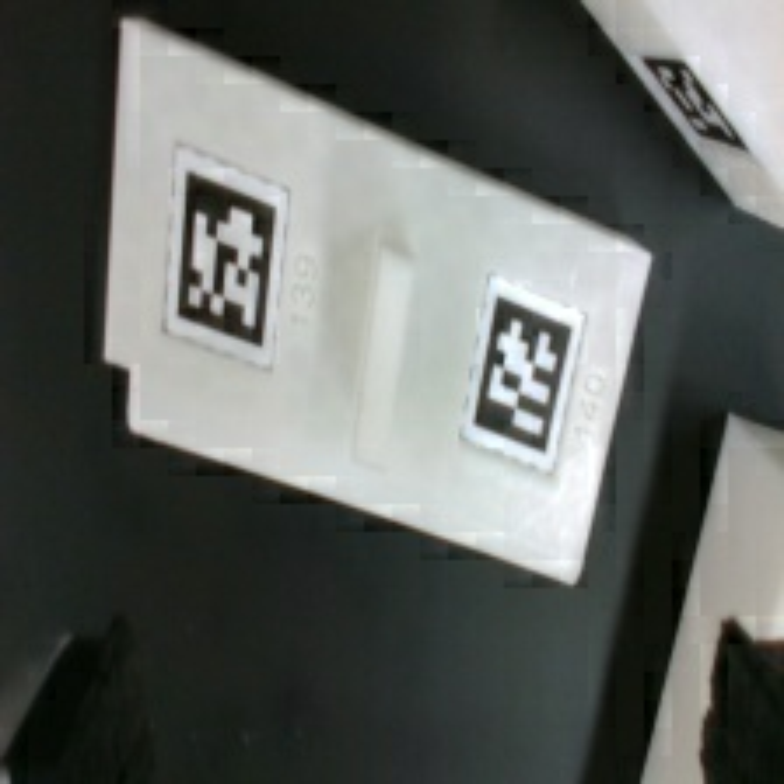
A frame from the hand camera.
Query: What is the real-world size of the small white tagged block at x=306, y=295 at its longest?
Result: 12.3 cm
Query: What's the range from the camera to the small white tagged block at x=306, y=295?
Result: 13.2 cm
